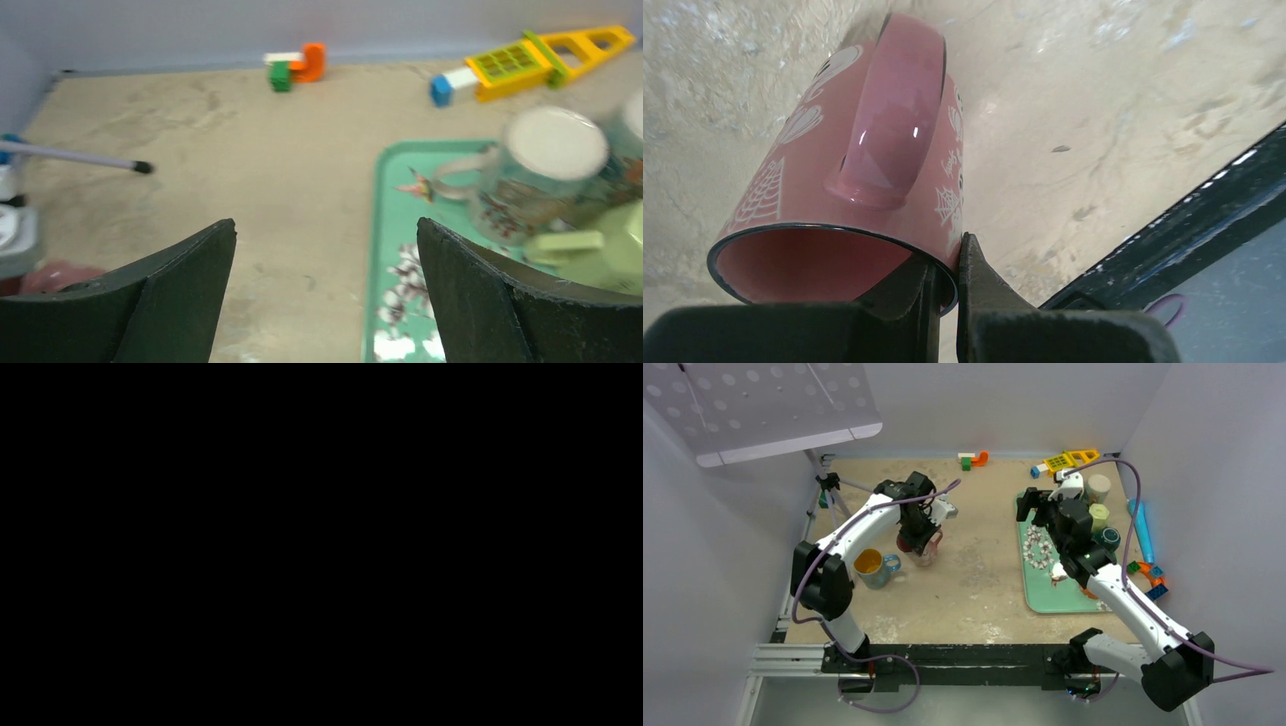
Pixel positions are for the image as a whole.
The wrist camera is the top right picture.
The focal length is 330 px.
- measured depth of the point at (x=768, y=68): 204 millimeters
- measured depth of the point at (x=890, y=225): 89 millimeters
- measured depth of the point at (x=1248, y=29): 226 millimeters
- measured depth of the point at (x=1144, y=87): 241 millimeters
